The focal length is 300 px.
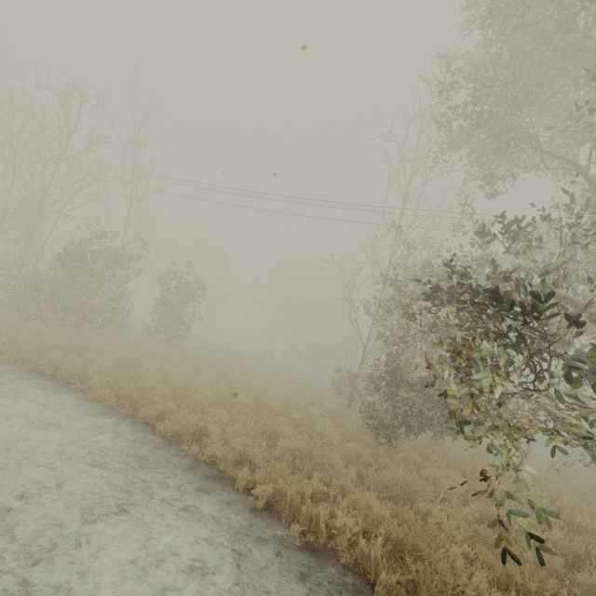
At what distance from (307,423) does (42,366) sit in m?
8.07

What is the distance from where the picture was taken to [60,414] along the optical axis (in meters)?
6.77

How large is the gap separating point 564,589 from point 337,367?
1238 centimetres

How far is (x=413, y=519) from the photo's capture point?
5422 mm

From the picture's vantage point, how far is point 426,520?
6.25 m

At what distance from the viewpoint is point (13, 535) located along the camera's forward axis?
12.2 ft

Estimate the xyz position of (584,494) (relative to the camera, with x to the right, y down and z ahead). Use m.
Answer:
(10.30, 7.08, 10.72)

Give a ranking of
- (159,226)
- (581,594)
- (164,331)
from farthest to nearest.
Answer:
(159,226), (164,331), (581,594)

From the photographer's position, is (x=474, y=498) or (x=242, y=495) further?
(x=474, y=498)

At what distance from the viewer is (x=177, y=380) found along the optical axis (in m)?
11.4

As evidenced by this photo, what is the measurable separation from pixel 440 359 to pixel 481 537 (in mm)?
4538

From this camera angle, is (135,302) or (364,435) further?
(135,302)

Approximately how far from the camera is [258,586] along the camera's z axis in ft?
12.5

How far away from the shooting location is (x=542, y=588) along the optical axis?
4676mm

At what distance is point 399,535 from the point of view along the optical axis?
456 cm

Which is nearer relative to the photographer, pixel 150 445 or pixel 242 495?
pixel 242 495

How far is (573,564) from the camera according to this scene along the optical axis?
231 inches

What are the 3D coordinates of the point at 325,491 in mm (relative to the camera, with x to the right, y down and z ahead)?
(554, 3896, 6008)

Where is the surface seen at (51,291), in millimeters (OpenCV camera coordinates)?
(-11540, -284, 13961)

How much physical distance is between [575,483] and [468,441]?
1148 cm

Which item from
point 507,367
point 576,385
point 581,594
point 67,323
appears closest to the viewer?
point 576,385

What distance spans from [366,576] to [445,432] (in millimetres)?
8449
